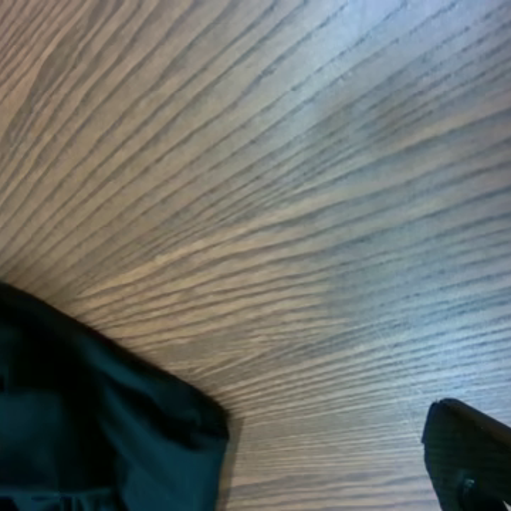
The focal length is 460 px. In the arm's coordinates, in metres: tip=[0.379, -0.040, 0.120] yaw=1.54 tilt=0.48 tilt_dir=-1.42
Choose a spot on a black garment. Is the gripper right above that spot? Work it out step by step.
Black garment: pixel (114, 433)
Going straight down, the gripper lands at: (348, 205)
Offset right in the picture: about -0.140 m
Offset up in the picture: about -0.208 m
Picture right, in the arm's axes = (cos(yaw), sin(yaw)) = (cos(1.54), sin(1.54)) = (0.031, 1.000)
Picture up, in the arm's axes = (-sin(yaw), cos(yaw)) = (-1.000, 0.031)
Move = offset right * picture right + offset up * picture up = -0.140 * (0.031, 1.000) + (-0.208) * (-1.000, 0.031) = (0.204, -0.146) m
Target = tip + move = (0.379, -0.040) + (0.204, -0.146) = (0.583, -0.186) m
Distance to move = sqrt(0.204^2 + (-0.146)^2) = 0.251 m
Lined up (within 0.02 m)? 0.251 >= 0.02, so no
